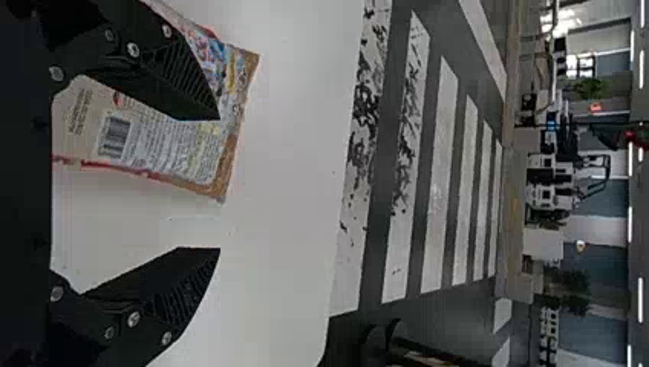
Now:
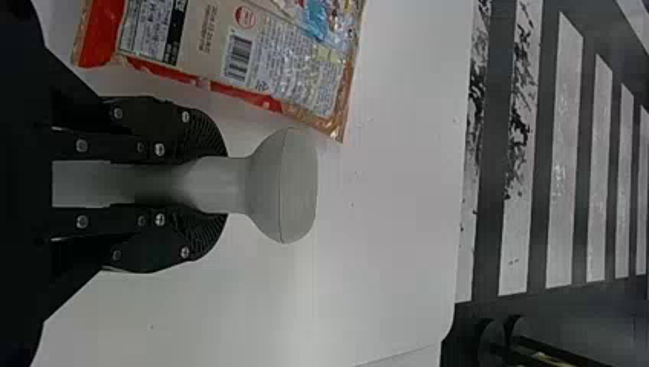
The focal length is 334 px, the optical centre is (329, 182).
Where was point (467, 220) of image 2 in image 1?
[358, 236]
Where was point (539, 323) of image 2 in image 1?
[414, 324]
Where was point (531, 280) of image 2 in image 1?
[410, 287]
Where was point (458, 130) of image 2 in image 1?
[336, 178]
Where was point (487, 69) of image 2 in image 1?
[381, 99]
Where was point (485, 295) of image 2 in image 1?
[370, 304]
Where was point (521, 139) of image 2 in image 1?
[406, 163]
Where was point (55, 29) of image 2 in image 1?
out of view
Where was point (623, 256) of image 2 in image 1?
[480, 261]
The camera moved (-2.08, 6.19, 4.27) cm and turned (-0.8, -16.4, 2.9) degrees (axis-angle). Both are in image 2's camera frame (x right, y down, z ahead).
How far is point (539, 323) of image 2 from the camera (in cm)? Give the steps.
Match in image 1: (414, 324)
Lens distortion: small
Without the rotation = (414, 324) rotated by (0.8, 16.4, -2.9) degrees = (535, 329)
Disparity in y = 329 - 323 = 6 px, too small to triangulate
Depth ≈ 247.9 cm
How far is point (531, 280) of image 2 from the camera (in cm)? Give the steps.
Match in image 1: (410, 287)
Lens distortion: small
Without the rotation = (410, 287) rotated by (0.8, 16.4, -2.9) degrees = (527, 287)
Disparity in y = 287 - 280 = 7 px, too small to triangulate
Depth ≈ 239.2 cm
